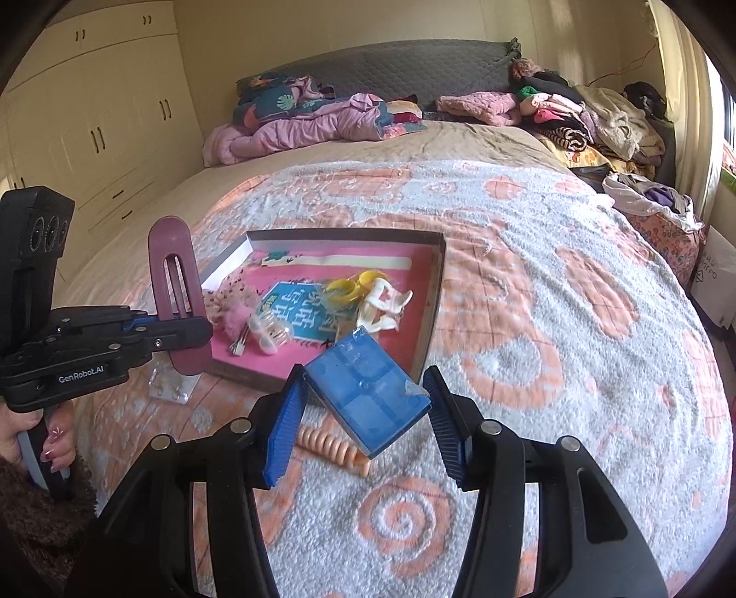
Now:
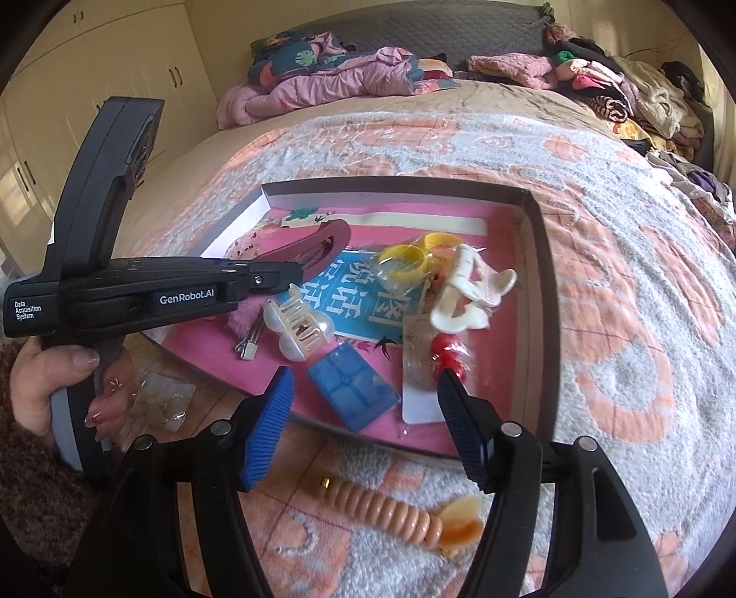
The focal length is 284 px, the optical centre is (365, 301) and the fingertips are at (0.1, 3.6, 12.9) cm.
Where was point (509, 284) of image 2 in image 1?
[406, 301]
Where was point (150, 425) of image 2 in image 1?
[164, 401]
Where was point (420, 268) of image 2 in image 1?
[350, 294]
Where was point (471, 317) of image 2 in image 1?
[383, 323]
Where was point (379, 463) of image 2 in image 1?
[320, 414]
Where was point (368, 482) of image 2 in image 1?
[313, 424]
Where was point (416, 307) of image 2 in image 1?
[349, 320]
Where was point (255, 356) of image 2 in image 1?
[243, 353]
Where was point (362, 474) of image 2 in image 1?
[309, 420]
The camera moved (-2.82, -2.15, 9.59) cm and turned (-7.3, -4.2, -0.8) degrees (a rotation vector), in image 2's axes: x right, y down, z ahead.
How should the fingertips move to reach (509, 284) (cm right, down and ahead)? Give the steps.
Same point in image 1: (406, 301)
Lens distortion: too large to triangulate
Depth by eye ≈ 14.2 cm
Right of the camera ≈ 8.0 cm
Down from the camera ≈ -1.0 cm
From the fingertips = (right, down, depth) - fingertips = (8.0, -1.0, 14.2) - (0.1, 3.6, 12.9) = (7.9, -4.6, 1.3) cm
Is that point where the fingertips would close? no
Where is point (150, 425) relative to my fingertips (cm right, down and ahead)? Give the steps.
Same point in image 1: (164, 401)
Lens distortion: too large to triangulate
Depth by eye ≈ 14.9 cm
Right of the camera ≈ -15.9 cm
Down from the camera ≈ 9.2 cm
From the fingertips = (right, down, depth) - fingertips = (-15.9, 9.2, 14.9) - (0.1, 3.6, 12.9) = (-16.0, 5.6, 2.0) cm
Is that point where the fingertips would close? no
